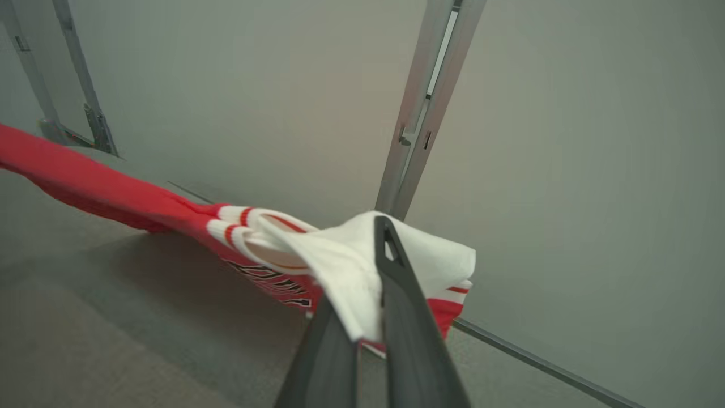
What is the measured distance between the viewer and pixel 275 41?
459 millimetres

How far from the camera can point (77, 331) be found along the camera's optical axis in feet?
0.732

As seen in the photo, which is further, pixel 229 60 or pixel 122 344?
pixel 229 60

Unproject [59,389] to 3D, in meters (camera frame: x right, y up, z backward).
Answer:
(-0.222, -0.136, -0.186)

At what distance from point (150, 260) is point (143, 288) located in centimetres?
3.8

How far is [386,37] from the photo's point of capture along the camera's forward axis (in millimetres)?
422

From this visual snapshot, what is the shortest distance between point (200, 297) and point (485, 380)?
0.979ft

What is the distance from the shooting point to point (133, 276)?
274 mm

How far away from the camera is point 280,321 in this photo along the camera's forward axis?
270 millimetres

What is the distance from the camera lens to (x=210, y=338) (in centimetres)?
23.9

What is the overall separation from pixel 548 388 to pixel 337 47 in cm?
53.0

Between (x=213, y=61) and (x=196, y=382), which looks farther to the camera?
(x=213, y=61)

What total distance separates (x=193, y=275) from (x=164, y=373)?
10.0cm

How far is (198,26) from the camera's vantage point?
1.633ft

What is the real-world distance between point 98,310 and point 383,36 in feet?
1.570

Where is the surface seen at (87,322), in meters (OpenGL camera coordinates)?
(-0.240, -0.104, -0.231)

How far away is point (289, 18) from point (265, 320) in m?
0.437

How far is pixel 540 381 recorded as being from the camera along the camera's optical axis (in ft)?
0.995

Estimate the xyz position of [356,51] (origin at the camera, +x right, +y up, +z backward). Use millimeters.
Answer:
(-10, 237, -436)

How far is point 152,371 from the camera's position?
207 mm
